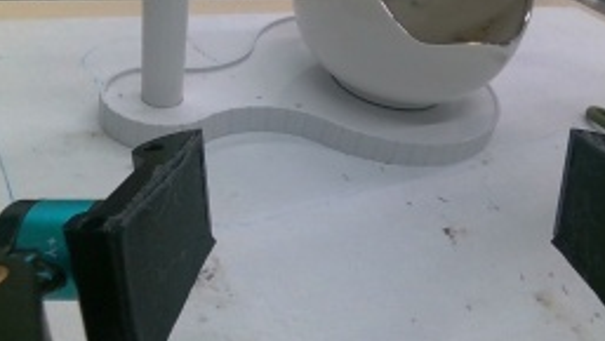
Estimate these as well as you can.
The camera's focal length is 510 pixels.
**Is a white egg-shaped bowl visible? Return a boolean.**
True

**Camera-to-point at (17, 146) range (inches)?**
~9.4 in

